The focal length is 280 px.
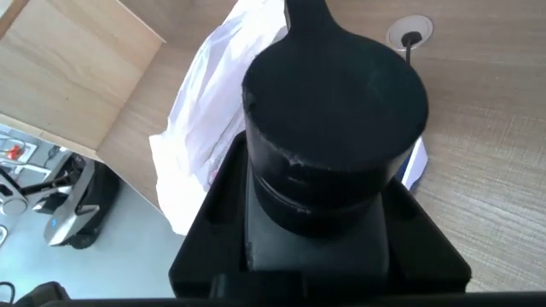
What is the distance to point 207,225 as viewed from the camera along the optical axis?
0.079 m

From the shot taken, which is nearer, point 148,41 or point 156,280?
point 148,41

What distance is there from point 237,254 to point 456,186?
0.288 m

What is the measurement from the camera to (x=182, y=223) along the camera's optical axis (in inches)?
15.04

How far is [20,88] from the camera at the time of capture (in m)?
0.539

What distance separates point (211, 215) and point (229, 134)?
389 mm

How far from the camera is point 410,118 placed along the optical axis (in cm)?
5.2

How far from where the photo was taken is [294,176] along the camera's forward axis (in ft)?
0.169

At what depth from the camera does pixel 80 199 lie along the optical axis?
59.89 inches

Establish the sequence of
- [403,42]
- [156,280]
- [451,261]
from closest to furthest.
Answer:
1. [451,261]
2. [403,42]
3. [156,280]

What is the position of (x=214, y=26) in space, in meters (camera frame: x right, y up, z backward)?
(-0.129, 0.288, -0.629)

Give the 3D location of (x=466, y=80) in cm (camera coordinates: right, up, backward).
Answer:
(22.9, 8.4, -32.2)

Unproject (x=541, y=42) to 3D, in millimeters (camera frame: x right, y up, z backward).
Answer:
(297, 121, -301)

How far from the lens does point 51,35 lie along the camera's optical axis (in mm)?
544

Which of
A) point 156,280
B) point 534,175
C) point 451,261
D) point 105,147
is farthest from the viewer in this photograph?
point 156,280

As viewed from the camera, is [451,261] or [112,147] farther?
[112,147]

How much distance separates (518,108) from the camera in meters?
0.284

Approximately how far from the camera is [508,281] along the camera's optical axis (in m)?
0.233

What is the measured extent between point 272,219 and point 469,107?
330 millimetres

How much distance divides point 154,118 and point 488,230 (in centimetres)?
57.5

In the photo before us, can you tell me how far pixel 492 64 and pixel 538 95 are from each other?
5.8 cm

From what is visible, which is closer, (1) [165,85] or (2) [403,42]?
(2) [403,42]

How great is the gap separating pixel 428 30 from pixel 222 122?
332 millimetres
